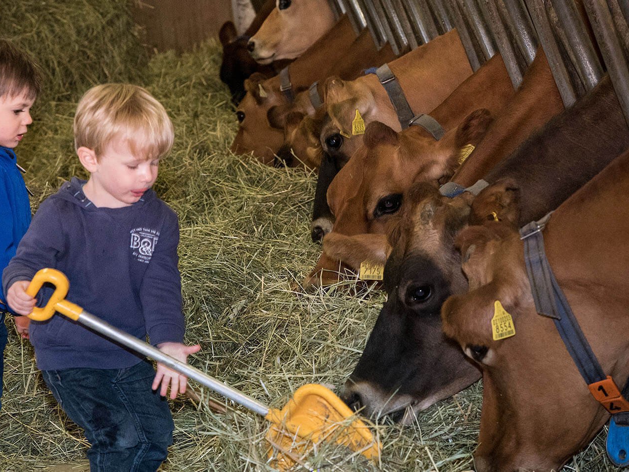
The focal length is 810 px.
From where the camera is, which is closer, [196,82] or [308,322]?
[308,322]

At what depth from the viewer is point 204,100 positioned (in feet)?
27.7

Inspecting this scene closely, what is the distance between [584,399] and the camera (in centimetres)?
257

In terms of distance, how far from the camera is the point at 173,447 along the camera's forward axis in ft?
11.5

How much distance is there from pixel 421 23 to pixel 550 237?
3944mm

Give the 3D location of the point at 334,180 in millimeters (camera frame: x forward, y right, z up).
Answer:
(4586, 116, 313)

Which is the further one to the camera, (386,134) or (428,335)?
(386,134)

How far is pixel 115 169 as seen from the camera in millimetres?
2698

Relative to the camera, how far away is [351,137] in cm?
516

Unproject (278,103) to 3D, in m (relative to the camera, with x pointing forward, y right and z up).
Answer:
(7.49, -0.33, 1.22)

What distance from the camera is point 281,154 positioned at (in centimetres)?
641

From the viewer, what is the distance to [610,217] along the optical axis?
2.49 m

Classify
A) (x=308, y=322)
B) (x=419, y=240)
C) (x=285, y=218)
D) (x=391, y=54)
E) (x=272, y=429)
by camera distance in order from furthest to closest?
(x=391, y=54) → (x=285, y=218) → (x=308, y=322) → (x=419, y=240) → (x=272, y=429)

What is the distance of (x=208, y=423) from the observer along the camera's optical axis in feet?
10.1

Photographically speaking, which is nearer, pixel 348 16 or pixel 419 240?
pixel 419 240

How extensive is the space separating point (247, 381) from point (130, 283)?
915 mm

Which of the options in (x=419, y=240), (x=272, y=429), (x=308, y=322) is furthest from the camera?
(x=308, y=322)

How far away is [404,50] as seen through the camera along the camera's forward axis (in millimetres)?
6346

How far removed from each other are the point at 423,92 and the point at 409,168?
123 centimetres

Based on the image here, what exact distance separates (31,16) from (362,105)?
4.74 m

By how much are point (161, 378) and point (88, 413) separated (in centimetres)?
30

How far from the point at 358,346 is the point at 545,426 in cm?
114

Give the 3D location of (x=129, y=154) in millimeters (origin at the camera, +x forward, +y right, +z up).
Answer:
(2687, -602, 265)
